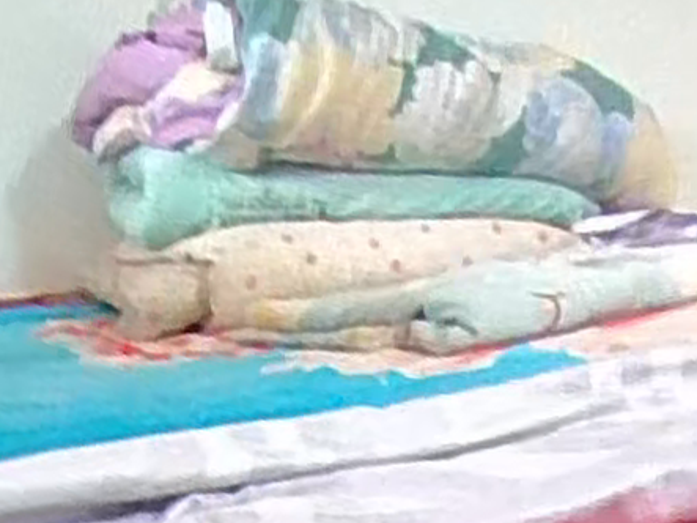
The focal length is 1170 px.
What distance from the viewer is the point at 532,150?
1.755m

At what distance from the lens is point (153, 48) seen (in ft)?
5.646

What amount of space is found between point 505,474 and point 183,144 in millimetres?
1188

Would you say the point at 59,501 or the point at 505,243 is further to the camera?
the point at 505,243

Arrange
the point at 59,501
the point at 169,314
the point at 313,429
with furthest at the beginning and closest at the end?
the point at 169,314
the point at 313,429
the point at 59,501

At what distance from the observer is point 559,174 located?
1.770 metres

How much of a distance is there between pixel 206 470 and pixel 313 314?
0.803 m

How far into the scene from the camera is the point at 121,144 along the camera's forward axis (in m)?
1.812

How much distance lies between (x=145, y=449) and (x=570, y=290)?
781mm

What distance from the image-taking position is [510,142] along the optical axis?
173.7cm

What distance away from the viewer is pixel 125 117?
1.740 meters

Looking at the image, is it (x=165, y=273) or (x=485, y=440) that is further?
(x=165, y=273)

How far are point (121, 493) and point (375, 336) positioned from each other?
0.734 meters

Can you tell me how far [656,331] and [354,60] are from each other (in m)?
0.747

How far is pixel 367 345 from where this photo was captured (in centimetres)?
123.7

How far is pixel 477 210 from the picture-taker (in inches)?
68.81

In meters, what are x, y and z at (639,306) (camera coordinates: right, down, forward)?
(0.310, 0.048, 1.239)

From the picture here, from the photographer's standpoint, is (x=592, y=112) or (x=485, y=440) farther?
(x=592, y=112)

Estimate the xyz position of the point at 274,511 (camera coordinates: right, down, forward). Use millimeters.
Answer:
(-31, 103, 484)

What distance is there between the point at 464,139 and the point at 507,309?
62.2cm

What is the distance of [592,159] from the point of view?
1729 mm

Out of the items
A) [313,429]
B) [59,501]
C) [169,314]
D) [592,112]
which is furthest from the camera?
[592,112]

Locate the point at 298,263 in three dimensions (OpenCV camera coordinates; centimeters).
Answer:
(-6.9, 0.3, 160.0)
